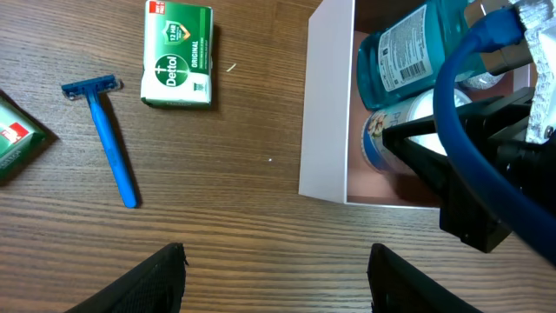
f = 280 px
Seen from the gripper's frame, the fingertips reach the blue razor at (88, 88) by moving 15.6 cm to the left, 2.2 cm up and 16.0 cm forward.
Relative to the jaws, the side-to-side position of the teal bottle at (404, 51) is 10.9 cm to the right.
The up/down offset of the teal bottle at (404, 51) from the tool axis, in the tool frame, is 4.8 cm up.
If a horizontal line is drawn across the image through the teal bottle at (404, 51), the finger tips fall below it.
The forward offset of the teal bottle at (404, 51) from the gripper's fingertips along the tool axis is 18.6 cm.
